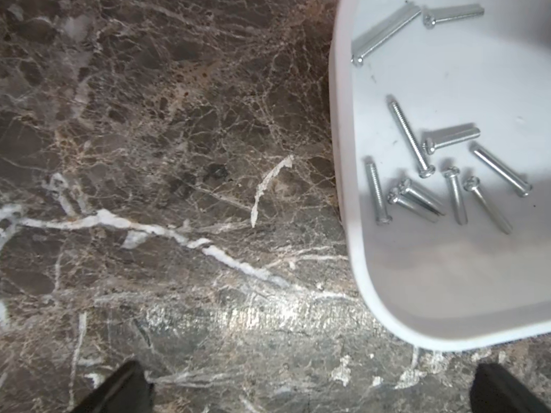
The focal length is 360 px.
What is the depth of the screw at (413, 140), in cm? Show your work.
Actual size ≈ 4.2 cm
Endpoints: (396, 100), (429, 176)
Size in the image = √((429 - 396)² + (176 - 100)²) = 83 px
Depth = focal length × actual size / size in the image = 360 × 4.2 / 83 = 18.2 cm
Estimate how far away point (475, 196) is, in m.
0.201
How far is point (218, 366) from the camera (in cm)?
19.6
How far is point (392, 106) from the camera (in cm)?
18.5
